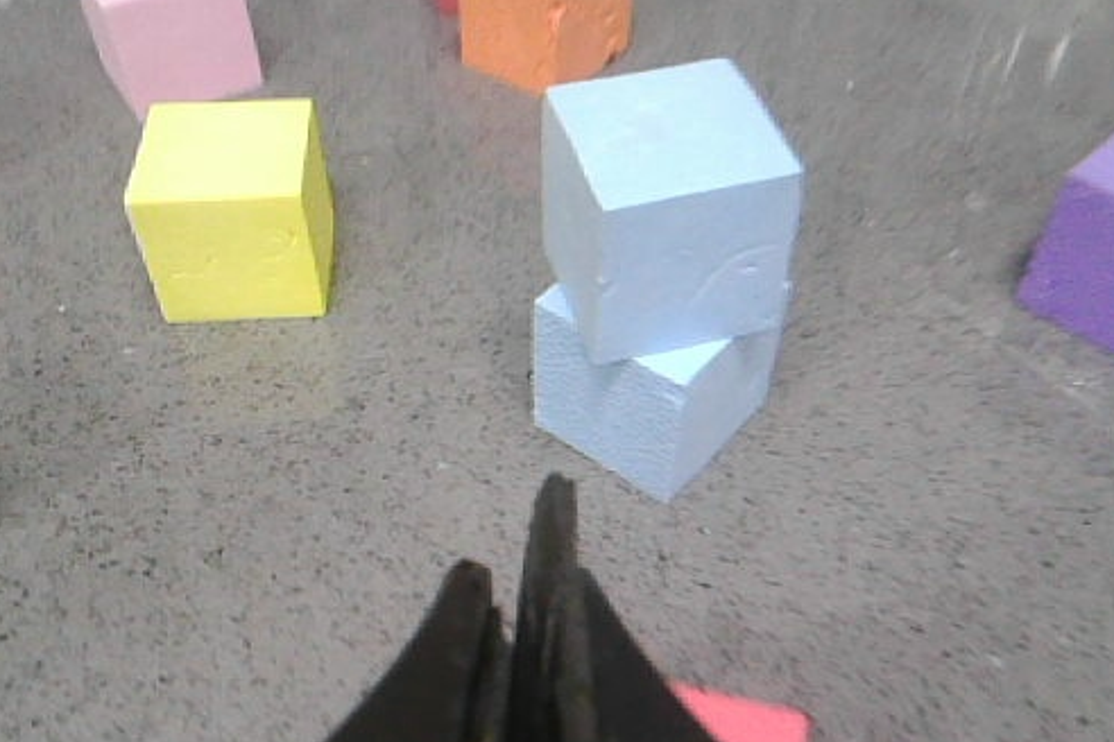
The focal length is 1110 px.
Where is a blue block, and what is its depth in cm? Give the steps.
Position in the image: (669, 166)
Endpoints: (649, 70), (695, 342)
Size in the image = √((695 - 649)² + (342 - 70)²) = 276 px
Actual size ≈ 8.2 cm
Distance = focal length · actual size / size in the image = 1110 · 8.2 / 276 = 33.0 cm
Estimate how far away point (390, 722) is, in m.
0.085
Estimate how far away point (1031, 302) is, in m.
0.431
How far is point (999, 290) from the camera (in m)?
0.442
